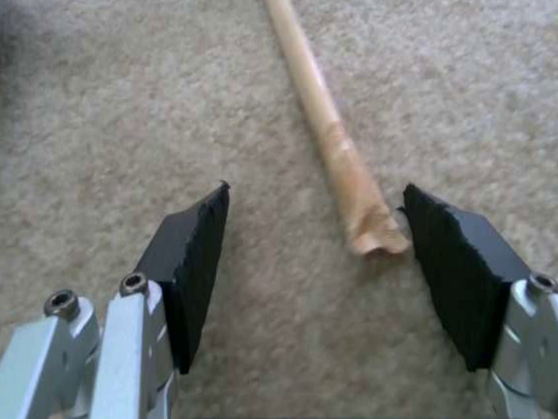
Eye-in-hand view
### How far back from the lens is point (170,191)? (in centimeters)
Roughly 14.6 cm from the viewpoint.

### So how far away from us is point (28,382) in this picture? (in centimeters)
The depth is 6.8 cm.

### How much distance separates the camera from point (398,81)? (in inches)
Depth: 6.6 in.

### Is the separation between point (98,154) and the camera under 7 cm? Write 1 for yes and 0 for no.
0

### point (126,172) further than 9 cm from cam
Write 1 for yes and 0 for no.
1

